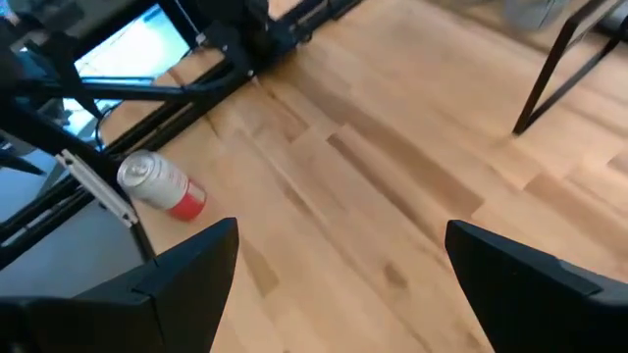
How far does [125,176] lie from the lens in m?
0.41

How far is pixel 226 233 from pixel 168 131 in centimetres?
56.8

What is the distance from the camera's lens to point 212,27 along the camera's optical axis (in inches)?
25.95

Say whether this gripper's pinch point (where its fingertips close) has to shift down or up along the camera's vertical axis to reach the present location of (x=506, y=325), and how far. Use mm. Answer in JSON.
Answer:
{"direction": "down", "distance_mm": 19}

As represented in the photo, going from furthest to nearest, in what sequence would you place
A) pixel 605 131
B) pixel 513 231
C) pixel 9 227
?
pixel 9 227
pixel 605 131
pixel 513 231

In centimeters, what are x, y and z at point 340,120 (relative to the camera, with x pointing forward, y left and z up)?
(52.0, -3.4, 9.2)

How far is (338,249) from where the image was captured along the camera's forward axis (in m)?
0.42

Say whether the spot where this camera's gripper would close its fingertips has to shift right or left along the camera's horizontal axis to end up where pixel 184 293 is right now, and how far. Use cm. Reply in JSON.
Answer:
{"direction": "left", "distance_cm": 4.0}

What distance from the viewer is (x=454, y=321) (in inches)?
14.01

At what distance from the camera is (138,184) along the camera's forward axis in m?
0.40

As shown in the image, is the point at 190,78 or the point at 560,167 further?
the point at 190,78

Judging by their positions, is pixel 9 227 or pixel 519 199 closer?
pixel 519 199

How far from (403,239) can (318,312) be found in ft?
0.46

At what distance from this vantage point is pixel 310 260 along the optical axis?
1.403ft

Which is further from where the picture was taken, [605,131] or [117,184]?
[117,184]

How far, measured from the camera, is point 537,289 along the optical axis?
0.07m

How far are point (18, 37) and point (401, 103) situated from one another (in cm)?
45.0

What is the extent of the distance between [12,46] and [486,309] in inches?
14.58

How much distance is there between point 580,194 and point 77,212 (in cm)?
78.3

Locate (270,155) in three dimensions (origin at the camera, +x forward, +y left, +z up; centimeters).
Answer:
(52.3, 8.2, 3.5)

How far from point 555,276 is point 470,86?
486mm

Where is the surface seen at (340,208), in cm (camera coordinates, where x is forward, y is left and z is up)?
(45.1, -2.9, -4.5)

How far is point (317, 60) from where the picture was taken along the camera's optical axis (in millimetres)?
597

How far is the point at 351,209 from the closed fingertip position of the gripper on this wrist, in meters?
0.34

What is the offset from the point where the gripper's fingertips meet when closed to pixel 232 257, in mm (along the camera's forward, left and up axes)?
(-11, 38, -6)

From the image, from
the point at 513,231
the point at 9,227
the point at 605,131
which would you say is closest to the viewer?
the point at 513,231

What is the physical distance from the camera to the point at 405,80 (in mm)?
524
